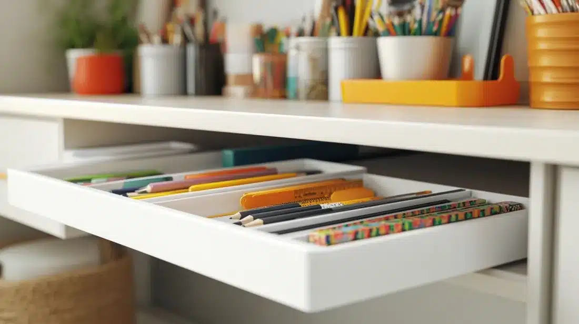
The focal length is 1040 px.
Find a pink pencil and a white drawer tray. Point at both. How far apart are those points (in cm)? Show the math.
Pink pencil: pixel (203, 180), depth ≈ 88.7 cm
White drawer tray: pixel (283, 253), depth ≈ 62.0 cm
Difference in the image plane ≈ 8.0 cm
Depth difference = 88.7 − 62.0 = 26.7 cm
Distance = √(difference in the image plane² + depth difference²) = √(8.0² + 26.7²) = 27.9 cm
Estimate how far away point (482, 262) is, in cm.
67.2
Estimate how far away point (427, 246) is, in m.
0.65
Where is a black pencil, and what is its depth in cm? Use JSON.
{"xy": [336, 210], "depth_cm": 73.6}
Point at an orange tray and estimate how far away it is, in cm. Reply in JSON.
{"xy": [439, 90], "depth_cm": 86.1}
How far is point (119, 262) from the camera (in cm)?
121.5
